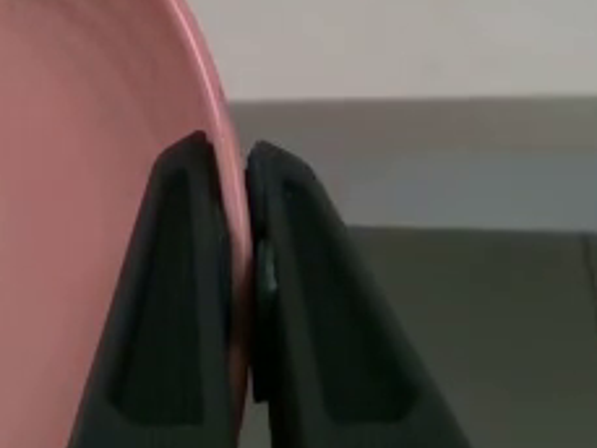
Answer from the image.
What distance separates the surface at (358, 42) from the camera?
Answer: 9.6 in
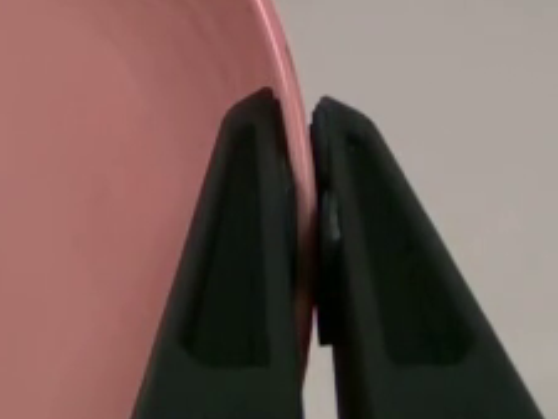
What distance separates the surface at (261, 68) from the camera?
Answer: 4.7 in
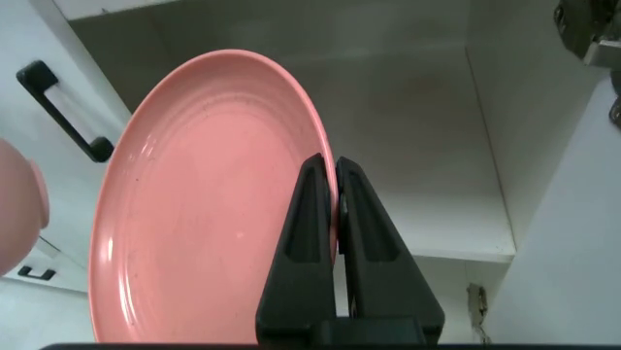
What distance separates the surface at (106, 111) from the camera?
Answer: 11.2 in
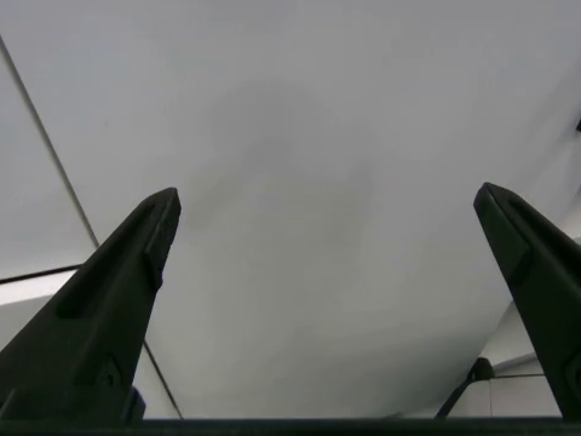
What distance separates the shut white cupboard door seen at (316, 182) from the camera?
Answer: 10.2 in
